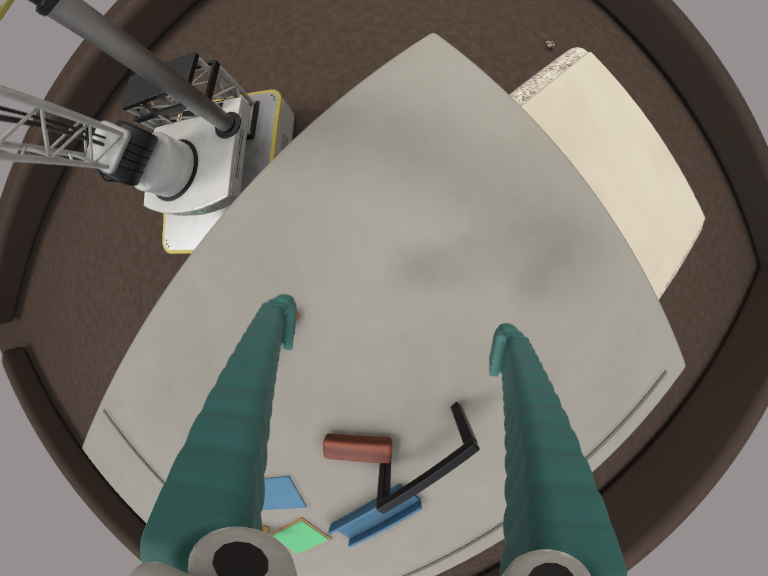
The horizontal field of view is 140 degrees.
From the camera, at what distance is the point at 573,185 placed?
501mm

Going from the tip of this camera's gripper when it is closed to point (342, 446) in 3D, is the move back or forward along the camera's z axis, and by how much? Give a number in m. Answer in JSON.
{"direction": "forward", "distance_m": 0.223}

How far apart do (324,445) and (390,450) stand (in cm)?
12.2

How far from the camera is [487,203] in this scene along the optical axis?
0.51 metres

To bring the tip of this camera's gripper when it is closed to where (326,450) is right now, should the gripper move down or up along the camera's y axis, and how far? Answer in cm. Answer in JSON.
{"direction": "down", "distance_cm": 25.9}

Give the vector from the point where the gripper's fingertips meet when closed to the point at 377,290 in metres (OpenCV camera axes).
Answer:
(-0.021, -0.039, 0.233)

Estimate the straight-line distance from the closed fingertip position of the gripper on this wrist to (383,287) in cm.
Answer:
23.6

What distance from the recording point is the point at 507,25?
1.18 metres

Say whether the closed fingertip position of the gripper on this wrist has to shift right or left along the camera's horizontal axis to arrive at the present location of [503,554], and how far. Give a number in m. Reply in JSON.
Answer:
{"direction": "right", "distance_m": 0.025}

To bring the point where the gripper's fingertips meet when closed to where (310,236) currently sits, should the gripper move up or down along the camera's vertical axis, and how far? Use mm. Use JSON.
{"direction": "up", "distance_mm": 133}

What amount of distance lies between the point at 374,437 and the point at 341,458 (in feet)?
0.25

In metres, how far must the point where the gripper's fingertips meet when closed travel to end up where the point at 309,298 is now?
0.28

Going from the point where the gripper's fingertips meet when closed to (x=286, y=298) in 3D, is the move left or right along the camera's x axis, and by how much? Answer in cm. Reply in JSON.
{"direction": "left", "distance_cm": 10.0}

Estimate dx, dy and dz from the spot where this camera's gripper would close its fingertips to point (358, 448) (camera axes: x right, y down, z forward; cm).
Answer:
(-5.7, 25.0, 22.2)

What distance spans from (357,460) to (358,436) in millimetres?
47

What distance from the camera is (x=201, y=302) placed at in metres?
0.55

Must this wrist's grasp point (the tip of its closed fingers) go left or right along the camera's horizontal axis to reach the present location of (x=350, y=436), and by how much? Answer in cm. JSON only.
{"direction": "left", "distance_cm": 7.4}

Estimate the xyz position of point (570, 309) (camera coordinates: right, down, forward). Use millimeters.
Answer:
(354, 41, 522)

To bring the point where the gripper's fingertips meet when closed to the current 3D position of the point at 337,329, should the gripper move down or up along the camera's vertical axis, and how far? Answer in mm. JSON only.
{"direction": "down", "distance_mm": 29}

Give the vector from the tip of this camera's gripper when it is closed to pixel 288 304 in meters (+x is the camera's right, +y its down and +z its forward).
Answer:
(-0.096, -0.029, -0.027)
